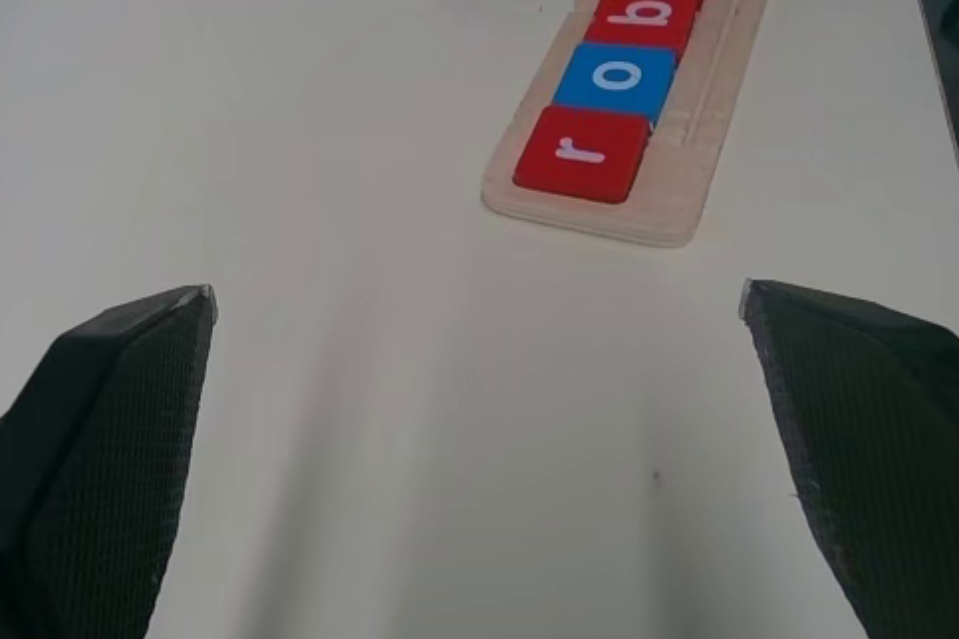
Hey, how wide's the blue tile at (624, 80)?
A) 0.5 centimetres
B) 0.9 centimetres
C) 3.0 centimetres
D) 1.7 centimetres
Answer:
C
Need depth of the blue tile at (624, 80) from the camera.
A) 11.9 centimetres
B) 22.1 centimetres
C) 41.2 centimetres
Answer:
B
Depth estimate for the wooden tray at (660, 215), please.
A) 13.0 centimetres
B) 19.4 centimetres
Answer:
B
